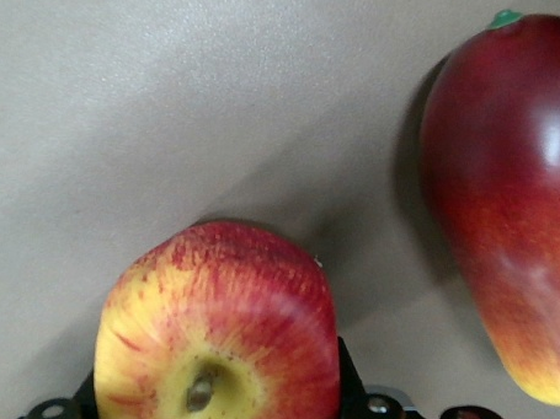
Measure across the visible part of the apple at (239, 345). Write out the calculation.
Real size ≈ 6.5 cm
Endpoints: (96, 345), (336, 345)
Size in pixels = 336 − 96 = 240 px
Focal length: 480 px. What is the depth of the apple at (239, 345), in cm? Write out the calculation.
Depth = focal length × real size / size in pixels = 480 × 6.5 / 240 = 13.0 cm
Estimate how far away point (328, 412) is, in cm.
12.6
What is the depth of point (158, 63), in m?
0.16
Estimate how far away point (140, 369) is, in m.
0.12
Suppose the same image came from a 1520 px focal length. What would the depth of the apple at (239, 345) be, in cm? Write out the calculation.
Depth = focal length × real size / size in pixels = 1520 × 6.5 / 240 = 41.2 cm
